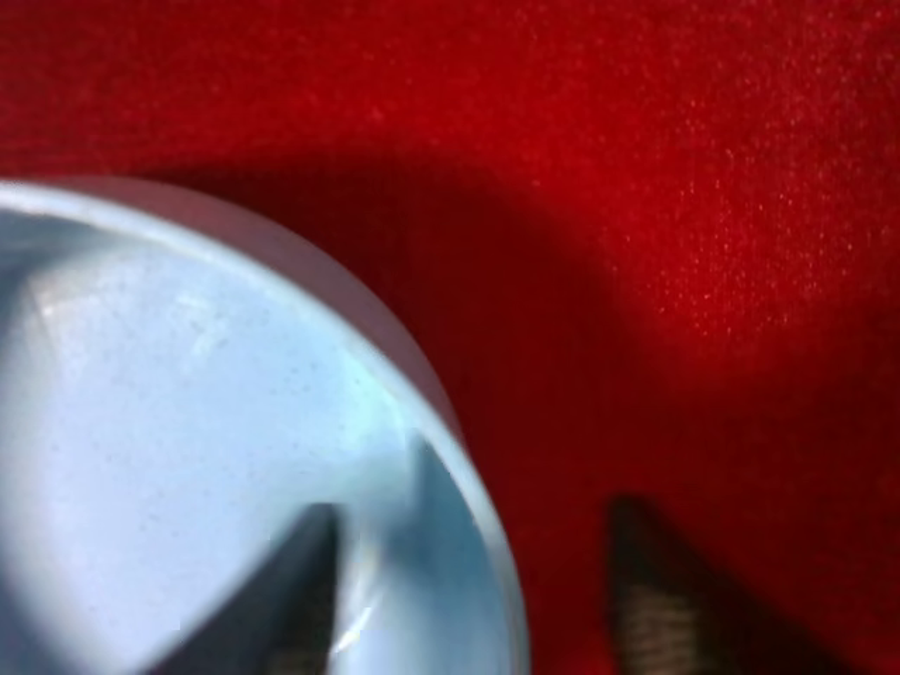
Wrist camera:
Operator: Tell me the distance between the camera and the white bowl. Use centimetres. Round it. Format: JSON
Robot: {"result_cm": 14}
